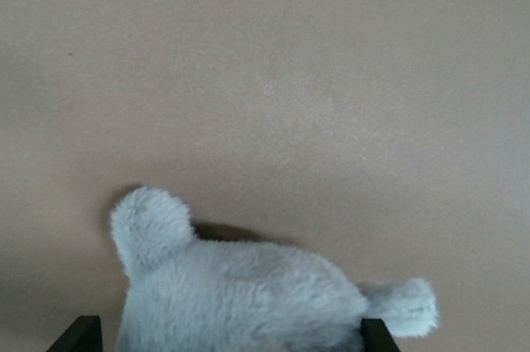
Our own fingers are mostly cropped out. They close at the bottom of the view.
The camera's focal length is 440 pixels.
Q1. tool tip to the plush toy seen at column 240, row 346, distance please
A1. 1.2 in

